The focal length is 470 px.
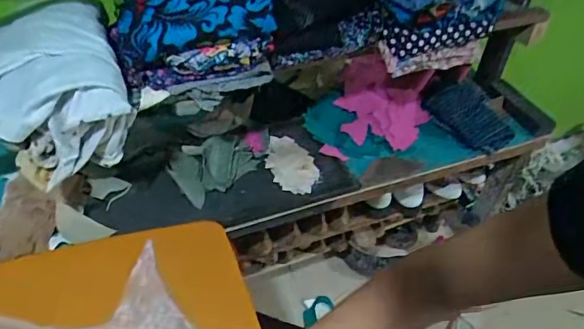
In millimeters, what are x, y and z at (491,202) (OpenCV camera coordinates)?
(575, 111, 1355)

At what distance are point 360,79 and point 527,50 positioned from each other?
390mm

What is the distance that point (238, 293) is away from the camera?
2.364ft

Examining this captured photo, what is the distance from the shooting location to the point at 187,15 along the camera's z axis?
26.81 inches

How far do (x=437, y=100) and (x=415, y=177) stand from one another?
236 millimetres

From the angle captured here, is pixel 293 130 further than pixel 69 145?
Yes

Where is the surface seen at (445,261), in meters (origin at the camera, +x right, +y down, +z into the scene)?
(0.146, 0.093, 0.448)

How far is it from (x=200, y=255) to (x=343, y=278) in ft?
3.217

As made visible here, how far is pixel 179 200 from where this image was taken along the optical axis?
878 millimetres

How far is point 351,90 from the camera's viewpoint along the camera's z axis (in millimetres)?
1220

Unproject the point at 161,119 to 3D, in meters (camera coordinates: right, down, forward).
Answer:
(-0.293, -0.101, 1.059)

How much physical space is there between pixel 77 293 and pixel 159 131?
428 mm

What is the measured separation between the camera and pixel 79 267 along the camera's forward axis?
0.709m

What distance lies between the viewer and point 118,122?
25.64 inches

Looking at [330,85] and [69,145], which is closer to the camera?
[69,145]

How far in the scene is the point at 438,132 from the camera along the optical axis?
110.8 cm

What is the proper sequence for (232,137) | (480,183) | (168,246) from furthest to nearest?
(480,183) > (232,137) > (168,246)

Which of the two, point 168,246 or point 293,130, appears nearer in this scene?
point 168,246

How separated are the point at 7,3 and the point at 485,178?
3.935 ft

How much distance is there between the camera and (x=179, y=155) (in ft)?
3.208

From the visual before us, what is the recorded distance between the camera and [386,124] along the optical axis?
1.072 metres

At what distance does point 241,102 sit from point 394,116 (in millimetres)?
356

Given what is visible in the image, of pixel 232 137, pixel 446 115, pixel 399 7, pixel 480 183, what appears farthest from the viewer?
pixel 480 183
